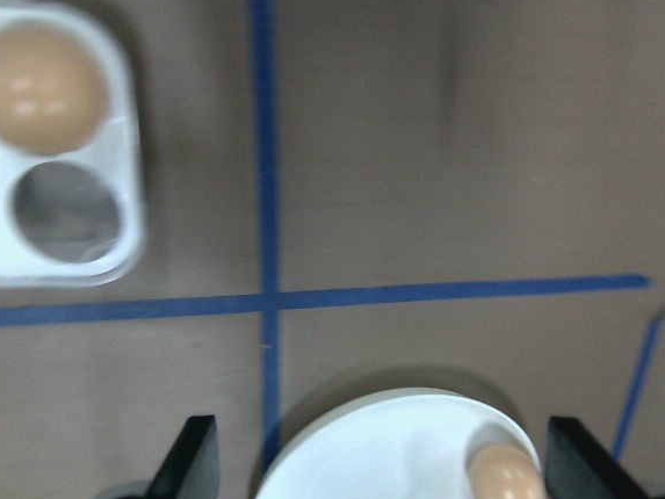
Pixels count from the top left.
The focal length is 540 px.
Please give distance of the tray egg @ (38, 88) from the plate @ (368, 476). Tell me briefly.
approx 26.6 cm
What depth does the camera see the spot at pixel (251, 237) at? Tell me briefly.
Around 25.6 cm.
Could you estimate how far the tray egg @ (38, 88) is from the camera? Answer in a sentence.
It's roughly 17.3 cm from the lens.
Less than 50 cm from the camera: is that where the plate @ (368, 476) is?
yes
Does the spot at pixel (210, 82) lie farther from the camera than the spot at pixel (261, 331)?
no
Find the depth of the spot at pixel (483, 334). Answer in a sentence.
The spot at pixel (483, 334) sits about 30.8 cm away.
